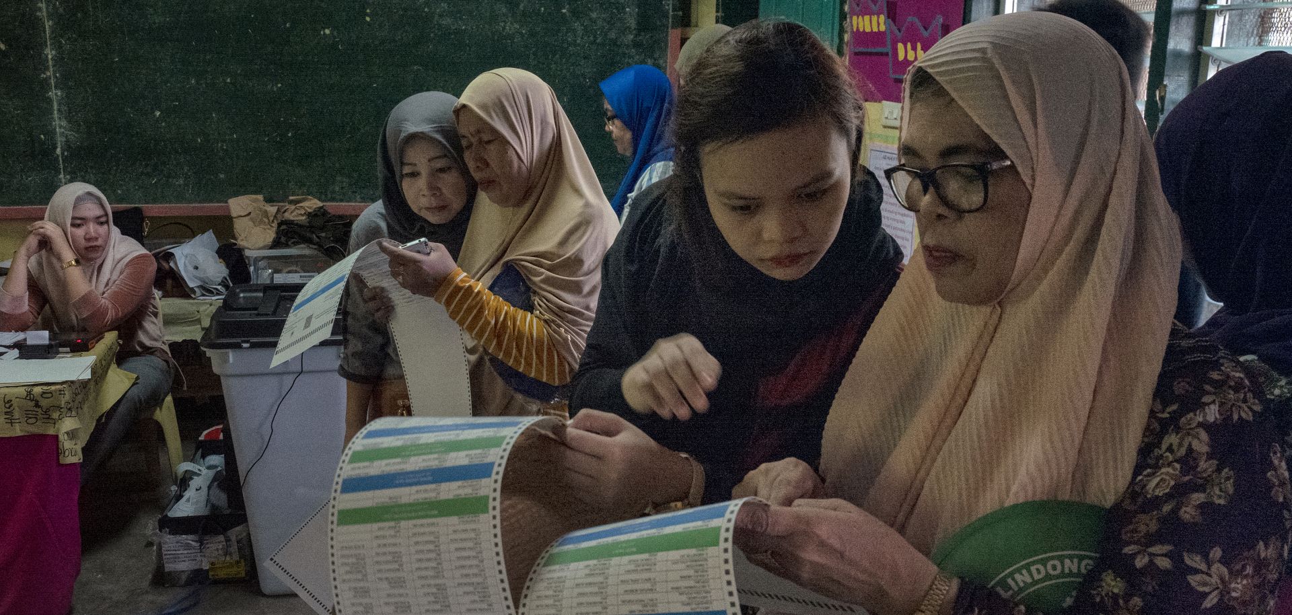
As far as I can tell, the woman in gray hijab seen at [402, 219] is 9 feet from the camera.
The camera is separated from the woman in cream hijab seen at [519, 244] by 8 feet.
distance from pixel [1068, 395] to the long ballot paper seen at [407, 332] is roughly 4 feet
